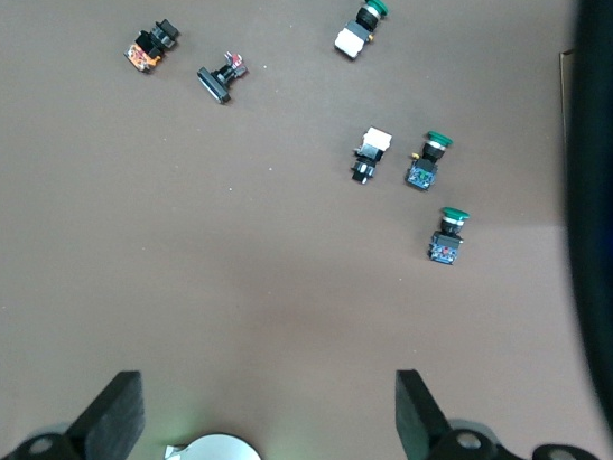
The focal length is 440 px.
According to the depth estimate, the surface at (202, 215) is 0.660 m from the camera.
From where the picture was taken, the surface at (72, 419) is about 0.730 m away.
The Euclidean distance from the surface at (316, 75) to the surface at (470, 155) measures 0.250 m.
